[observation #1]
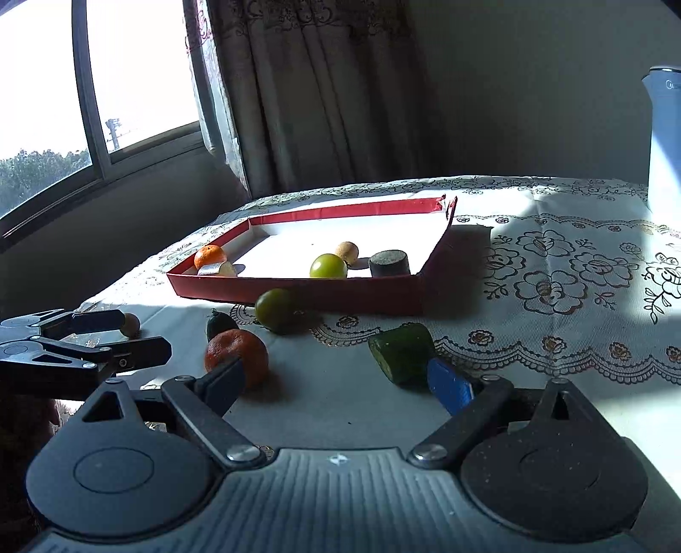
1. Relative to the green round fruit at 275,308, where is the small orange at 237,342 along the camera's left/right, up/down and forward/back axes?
left by 1.7 cm, down by 2.0 cm, back by 5.0 cm
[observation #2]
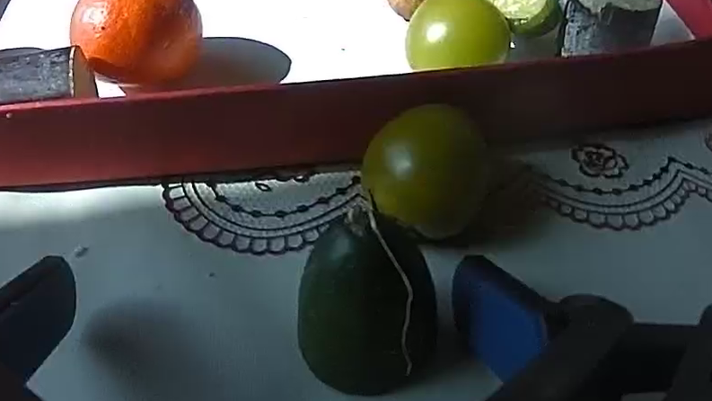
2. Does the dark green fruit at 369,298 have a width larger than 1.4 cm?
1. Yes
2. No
1
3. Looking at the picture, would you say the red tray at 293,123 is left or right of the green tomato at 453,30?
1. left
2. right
1
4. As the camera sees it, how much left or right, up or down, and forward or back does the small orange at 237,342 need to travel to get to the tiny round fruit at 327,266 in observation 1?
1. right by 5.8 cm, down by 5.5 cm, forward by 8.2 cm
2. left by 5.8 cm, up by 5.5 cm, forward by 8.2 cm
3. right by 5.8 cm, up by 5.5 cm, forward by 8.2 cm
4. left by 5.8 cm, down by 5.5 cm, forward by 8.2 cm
3
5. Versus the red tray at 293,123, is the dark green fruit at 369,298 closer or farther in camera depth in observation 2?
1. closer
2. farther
1
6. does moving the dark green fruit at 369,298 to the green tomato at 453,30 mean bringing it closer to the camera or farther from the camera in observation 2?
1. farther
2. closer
1
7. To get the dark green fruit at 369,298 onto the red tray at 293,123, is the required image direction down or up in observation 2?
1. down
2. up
2
